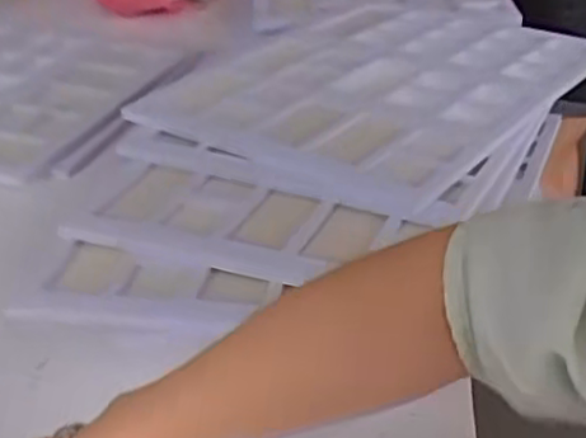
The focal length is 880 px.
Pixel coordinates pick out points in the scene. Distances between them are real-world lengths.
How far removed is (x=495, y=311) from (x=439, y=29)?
752 mm

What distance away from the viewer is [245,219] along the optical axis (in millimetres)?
782

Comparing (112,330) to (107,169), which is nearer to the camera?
(112,330)

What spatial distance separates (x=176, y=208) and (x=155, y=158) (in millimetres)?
73

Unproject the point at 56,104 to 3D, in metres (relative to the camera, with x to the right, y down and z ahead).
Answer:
(-0.273, -0.131, 1.067)

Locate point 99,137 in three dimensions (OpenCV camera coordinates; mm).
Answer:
(-190, -79, 901)

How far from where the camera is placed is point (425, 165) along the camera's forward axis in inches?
29.44

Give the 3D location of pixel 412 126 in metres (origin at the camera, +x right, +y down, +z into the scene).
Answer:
(0.112, -0.087, 0.828)

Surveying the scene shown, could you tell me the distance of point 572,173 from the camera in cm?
157.5

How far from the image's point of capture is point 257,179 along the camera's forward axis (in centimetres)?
78.9

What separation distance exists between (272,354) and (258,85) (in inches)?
21.07

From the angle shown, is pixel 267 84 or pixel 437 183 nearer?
pixel 437 183

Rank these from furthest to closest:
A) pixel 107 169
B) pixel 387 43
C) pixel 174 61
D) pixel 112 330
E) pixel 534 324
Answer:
pixel 174 61, pixel 387 43, pixel 107 169, pixel 112 330, pixel 534 324

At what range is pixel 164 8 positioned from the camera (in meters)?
1.368

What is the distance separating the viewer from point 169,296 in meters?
0.717

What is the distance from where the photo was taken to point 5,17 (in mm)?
1515

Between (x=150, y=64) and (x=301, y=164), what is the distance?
0.434 meters

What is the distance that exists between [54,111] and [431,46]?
439 millimetres

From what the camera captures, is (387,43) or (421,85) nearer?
(421,85)

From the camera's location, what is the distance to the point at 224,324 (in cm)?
68.2

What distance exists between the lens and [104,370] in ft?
2.379

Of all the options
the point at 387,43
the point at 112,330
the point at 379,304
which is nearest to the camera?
the point at 379,304

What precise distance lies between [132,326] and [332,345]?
0.312 m
